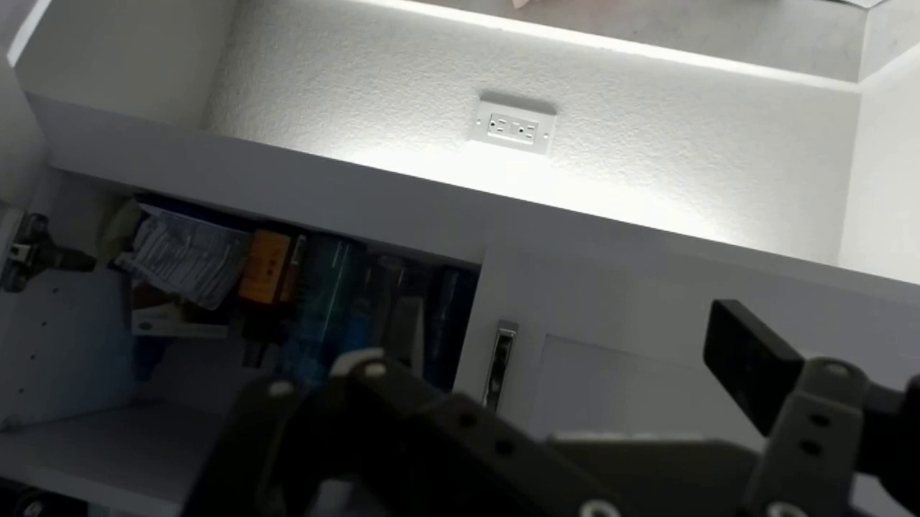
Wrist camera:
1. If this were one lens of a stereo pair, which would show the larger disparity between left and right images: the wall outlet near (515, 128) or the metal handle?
the metal handle
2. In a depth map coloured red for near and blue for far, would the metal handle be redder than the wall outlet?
yes
